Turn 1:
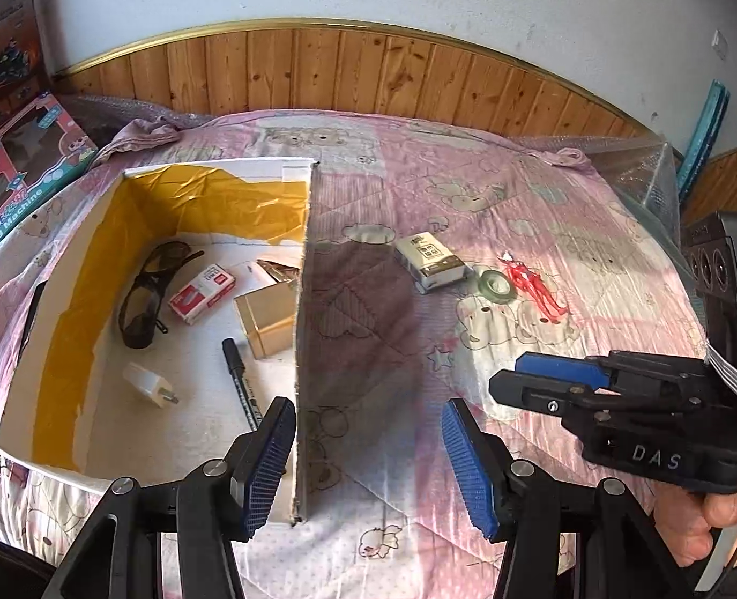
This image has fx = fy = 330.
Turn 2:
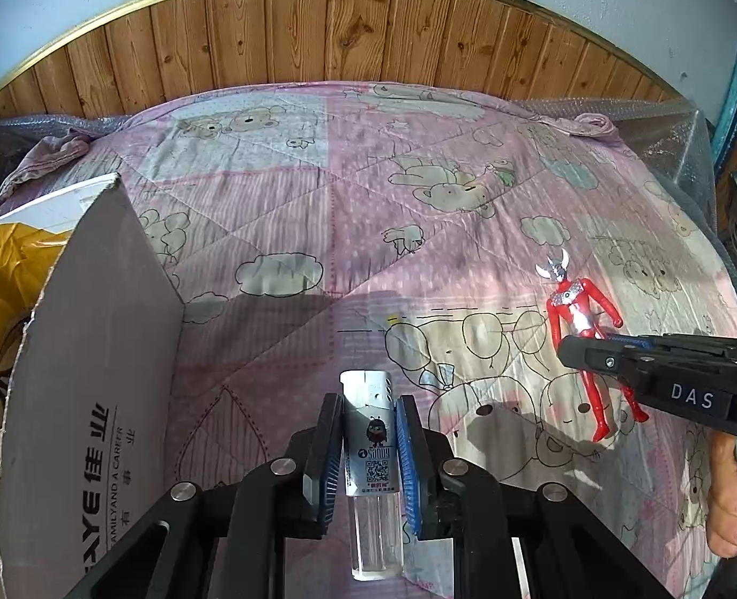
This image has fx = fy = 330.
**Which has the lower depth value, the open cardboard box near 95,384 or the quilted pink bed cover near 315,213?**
The open cardboard box, it seems.

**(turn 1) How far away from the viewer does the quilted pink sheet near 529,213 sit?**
Estimated at 20.8in.

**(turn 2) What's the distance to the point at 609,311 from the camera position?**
Close to 6.3in.

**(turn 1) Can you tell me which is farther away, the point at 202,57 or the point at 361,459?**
The point at 202,57 sits farther back.

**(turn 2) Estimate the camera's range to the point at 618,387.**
Around 8.1in.

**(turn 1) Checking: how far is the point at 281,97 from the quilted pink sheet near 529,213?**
Roughly 21.7in.

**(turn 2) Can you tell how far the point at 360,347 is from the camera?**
I'd estimate 8.3in.

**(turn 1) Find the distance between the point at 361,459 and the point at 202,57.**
Around 29.6in, point to point.

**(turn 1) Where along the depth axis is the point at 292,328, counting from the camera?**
Looks like 11.1in.

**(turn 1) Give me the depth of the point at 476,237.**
Approximately 17.8in.

